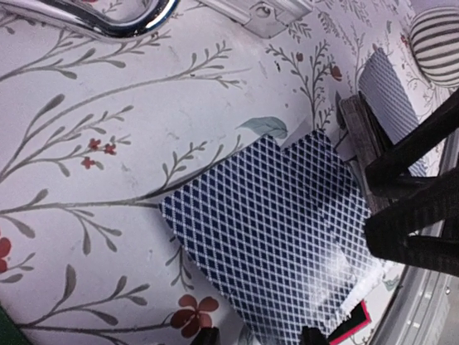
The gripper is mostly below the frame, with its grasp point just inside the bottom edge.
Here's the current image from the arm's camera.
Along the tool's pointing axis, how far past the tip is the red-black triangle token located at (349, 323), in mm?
roughly 32mm

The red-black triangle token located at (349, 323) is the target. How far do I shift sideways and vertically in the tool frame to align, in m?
right: 0.048m and down: 0.035m

